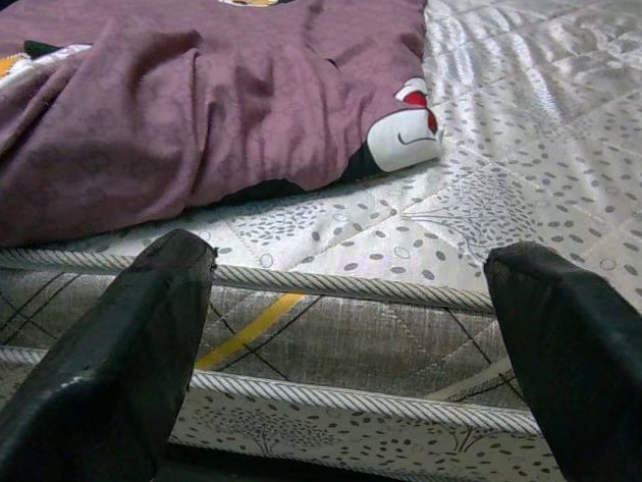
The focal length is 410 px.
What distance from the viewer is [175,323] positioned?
7.4cm

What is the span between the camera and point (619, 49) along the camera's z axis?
51.4 cm

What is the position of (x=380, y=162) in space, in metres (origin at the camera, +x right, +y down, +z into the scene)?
(0.044, -0.058, 0.309)

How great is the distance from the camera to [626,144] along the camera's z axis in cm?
35.1

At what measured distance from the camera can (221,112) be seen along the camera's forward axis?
0.268m

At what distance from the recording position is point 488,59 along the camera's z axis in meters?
0.491

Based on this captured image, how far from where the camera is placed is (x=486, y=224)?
0.280 m

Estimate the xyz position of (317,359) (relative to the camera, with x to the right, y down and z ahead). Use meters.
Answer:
(-0.002, 0.071, 0.251)

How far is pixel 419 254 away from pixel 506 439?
126 millimetres

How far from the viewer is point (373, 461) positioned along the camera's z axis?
31.5 cm

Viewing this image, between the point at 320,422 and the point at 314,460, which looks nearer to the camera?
the point at 320,422

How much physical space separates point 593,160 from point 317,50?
281 millimetres

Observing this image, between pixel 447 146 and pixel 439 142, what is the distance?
25 millimetres

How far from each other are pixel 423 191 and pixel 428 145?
0.127ft

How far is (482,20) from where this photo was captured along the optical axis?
1.958 ft

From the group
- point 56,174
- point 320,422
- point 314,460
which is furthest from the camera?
point 314,460

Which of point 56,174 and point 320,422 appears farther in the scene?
point 320,422

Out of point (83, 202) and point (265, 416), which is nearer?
point (83, 202)

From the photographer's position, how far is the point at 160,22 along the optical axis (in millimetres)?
546

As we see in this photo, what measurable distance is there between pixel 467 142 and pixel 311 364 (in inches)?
9.05

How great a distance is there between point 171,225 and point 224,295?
6.8 cm

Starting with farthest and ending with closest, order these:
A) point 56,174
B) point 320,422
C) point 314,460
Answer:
point 314,460, point 320,422, point 56,174

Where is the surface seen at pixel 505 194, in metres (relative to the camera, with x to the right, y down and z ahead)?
(0.135, -0.034, 0.303)
